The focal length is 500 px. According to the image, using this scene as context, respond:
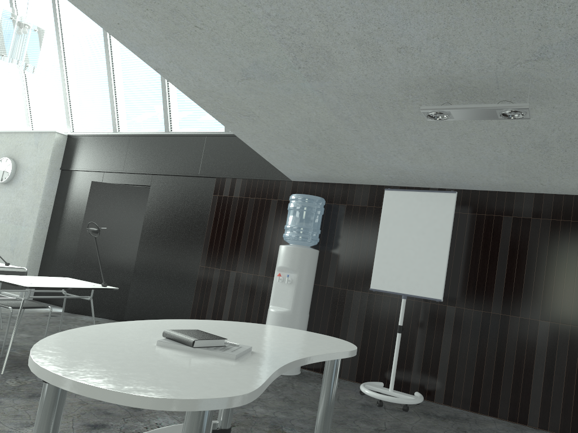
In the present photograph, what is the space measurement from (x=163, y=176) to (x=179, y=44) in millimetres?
3509

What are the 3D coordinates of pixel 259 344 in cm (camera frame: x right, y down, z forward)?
(-12, 54, 209)

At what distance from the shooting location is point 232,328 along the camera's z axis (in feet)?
8.00

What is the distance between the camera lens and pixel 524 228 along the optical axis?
14.6ft

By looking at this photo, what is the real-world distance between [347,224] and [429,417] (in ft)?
6.57

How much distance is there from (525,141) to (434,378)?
2.32 metres

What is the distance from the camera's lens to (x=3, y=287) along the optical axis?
4.48 m

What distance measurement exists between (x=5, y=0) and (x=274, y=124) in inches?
247

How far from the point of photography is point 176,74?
12.1ft

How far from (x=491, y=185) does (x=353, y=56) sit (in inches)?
86.6

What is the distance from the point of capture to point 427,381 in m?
4.65

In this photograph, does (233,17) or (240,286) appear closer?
(233,17)

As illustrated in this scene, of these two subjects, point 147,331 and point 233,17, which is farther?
point 233,17

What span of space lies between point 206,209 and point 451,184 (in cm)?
295

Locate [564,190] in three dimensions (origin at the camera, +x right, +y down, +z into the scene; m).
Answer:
(2.34, -0.22, 4.26)

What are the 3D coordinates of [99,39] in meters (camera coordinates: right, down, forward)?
(-2.67, -2.48, 7.03)

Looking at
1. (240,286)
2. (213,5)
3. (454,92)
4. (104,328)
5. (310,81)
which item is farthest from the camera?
(240,286)

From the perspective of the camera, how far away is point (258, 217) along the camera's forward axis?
5770 millimetres

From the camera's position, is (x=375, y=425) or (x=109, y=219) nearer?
(x=375, y=425)

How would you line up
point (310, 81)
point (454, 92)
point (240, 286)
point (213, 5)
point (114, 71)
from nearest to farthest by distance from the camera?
point (213, 5), point (454, 92), point (310, 81), point (240, 286), point (114, 71)

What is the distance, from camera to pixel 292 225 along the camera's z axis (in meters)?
5.02

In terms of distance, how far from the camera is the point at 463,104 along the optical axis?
10.6ft

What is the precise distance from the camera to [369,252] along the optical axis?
5069 millimetres
